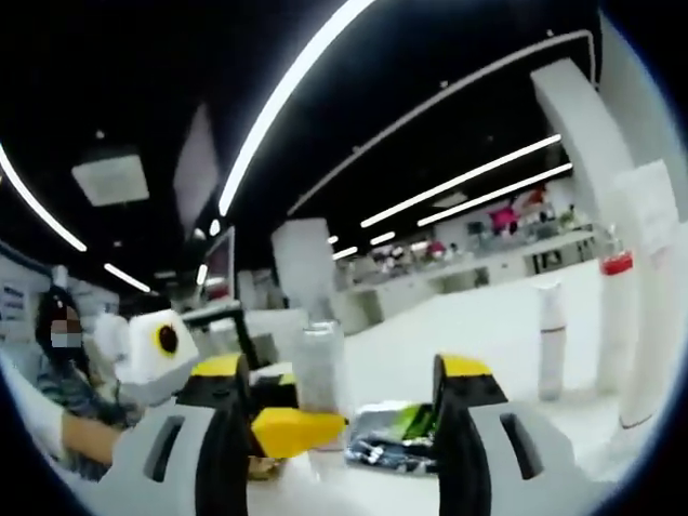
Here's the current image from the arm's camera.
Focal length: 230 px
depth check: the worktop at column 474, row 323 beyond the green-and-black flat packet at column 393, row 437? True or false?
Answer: True
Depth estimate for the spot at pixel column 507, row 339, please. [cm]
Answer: 31 cm
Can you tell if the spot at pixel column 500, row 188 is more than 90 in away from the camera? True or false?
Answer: True
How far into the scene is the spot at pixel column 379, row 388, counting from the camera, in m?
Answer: 0.31 m
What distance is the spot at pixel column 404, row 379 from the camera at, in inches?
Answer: 12 in
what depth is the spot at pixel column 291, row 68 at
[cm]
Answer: 133 cm
